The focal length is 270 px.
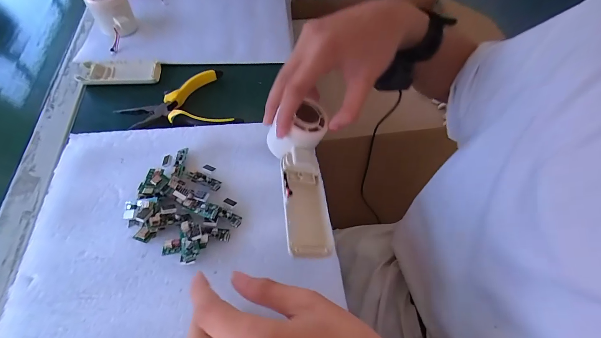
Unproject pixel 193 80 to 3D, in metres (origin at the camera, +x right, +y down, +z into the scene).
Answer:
(-0.149, -0.124, 0.380)

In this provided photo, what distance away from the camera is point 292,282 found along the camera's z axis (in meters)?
0.25

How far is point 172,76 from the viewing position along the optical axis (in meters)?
0.41

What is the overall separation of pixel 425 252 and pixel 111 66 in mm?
499

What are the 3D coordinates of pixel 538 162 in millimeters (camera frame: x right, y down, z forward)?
(175, -5, 201)

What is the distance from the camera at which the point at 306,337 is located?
15.1 centimetres

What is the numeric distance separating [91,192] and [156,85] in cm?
18.9

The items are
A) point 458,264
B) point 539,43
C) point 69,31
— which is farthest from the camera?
point 69,31

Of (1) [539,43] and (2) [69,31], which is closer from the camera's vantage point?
(1) [539,43]

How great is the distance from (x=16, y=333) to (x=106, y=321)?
0.208ft

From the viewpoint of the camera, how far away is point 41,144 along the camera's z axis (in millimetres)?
325

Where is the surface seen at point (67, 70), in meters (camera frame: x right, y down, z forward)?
(-0.341, -0.144, 0.398)

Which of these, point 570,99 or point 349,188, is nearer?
point 570,99

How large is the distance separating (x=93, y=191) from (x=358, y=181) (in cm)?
38.3

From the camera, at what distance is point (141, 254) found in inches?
9.66

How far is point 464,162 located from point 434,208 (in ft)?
0.21

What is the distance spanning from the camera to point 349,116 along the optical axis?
26.8 cm

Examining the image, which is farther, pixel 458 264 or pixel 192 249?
pixel 458 264

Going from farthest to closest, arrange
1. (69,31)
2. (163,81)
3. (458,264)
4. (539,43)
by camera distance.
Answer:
(69,31) → (163,81) → (458,264) → (539,43)

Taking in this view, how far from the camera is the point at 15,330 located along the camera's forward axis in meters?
0.21

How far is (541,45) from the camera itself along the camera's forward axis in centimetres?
22.3

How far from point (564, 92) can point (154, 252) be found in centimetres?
35.2

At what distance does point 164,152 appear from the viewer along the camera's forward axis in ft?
1.01
